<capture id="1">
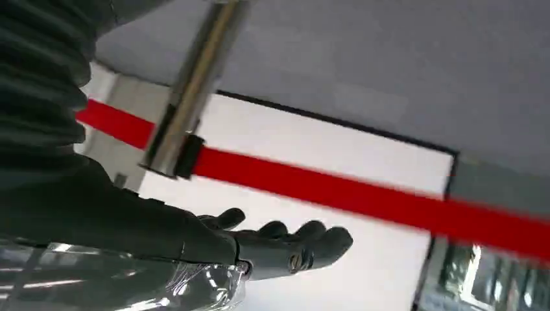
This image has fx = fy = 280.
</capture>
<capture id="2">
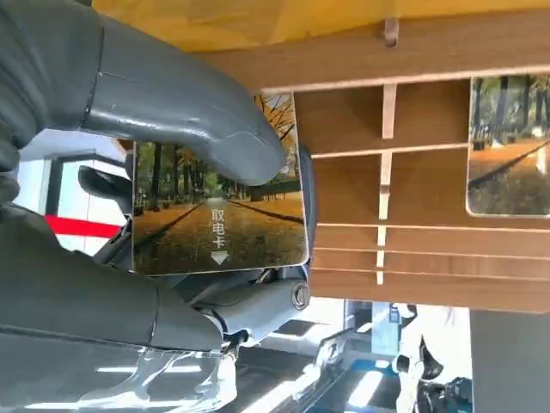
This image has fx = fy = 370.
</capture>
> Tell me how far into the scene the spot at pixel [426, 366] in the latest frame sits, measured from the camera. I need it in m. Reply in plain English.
Close to 1.762 meters.
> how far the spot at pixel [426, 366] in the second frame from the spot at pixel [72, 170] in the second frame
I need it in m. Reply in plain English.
Looks like 3.056 meters.
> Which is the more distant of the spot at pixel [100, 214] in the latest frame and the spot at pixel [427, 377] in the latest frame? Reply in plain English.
The spot at pixel [100, 214] in the latest frame is the farther one.
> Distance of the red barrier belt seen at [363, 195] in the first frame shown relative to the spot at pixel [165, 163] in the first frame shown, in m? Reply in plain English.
About 0.266 meters, straight-line.
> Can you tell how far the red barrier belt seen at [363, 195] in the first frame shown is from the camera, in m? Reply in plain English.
0.331 meters from the camera.
